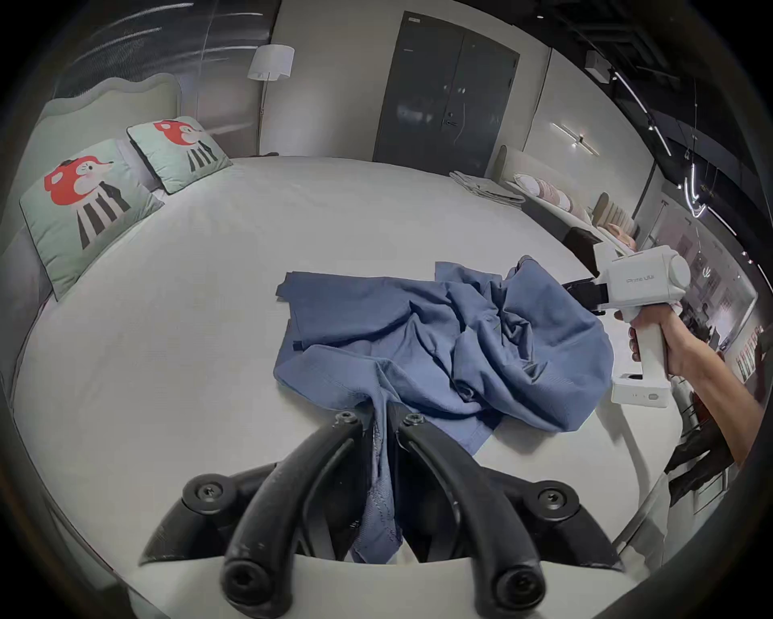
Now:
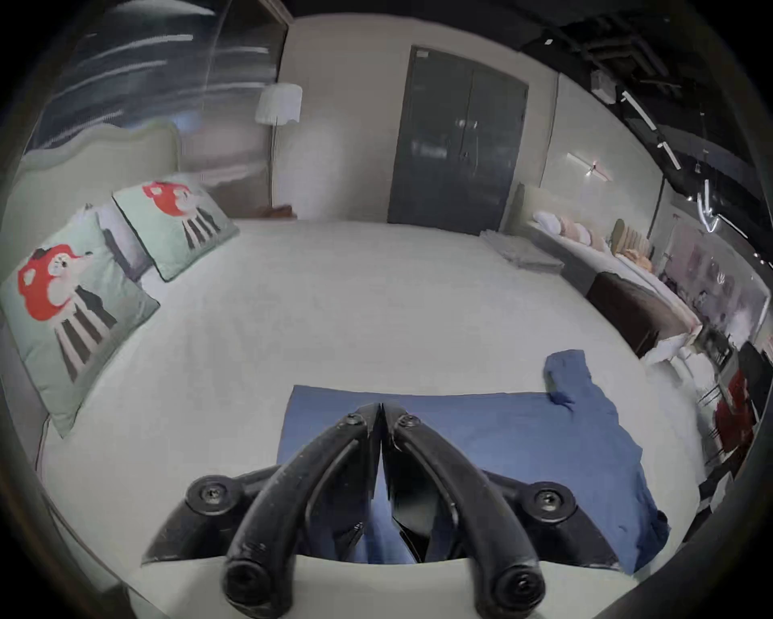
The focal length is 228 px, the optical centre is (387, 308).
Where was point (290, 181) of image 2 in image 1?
[277, 134]
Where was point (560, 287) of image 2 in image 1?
[518, 214]
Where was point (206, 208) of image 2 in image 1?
[206, 143]
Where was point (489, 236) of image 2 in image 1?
[457, 175]
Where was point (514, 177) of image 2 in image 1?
[497, 139]
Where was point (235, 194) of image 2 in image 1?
[226, 146]
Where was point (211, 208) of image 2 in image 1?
[210, 143]
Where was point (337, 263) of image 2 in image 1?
[315, 175]
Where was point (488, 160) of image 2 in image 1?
[471, 123]
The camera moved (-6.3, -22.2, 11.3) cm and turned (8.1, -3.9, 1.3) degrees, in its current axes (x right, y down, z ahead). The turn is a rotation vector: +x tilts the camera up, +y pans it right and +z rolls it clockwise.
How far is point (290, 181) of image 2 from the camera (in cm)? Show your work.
In image 1: (277, 134)
Lens distortion: too large to triangulate
Depth ~ 210.7 cm
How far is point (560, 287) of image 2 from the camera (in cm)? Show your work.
In image 1: (518, 214)
Lens distortion: too large to triangulate
Depth ~ 74.5 cm
